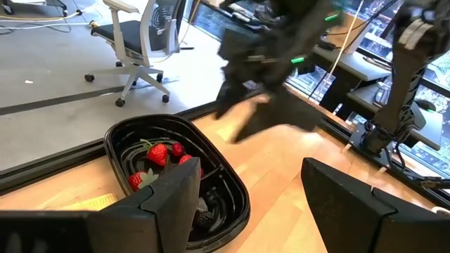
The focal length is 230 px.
**Question:** Relative to the strawberry at (177, 147), is the gripper on the right or the left in this photo?
**Answer:** right

**Question:** If the gripper's fingertips can go 66cm, is the black tupperware at (159, 126) too far away to reach in a straight line? (yes/no)
**Answer:** no

